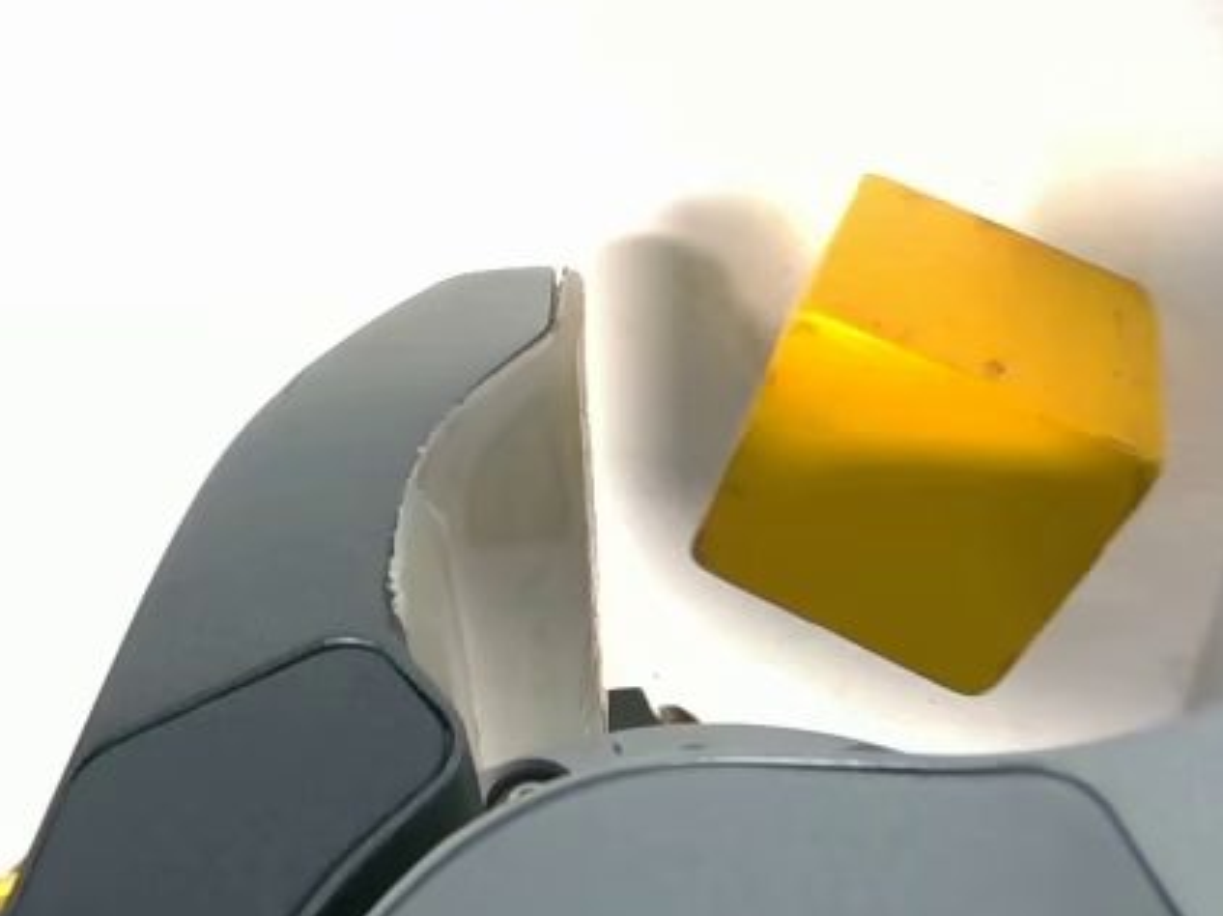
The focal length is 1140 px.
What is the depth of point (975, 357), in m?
0.12
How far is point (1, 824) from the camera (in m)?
0.37
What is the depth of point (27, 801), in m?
0.35
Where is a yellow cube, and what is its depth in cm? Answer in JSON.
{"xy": [949, 444], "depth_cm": 12.1}
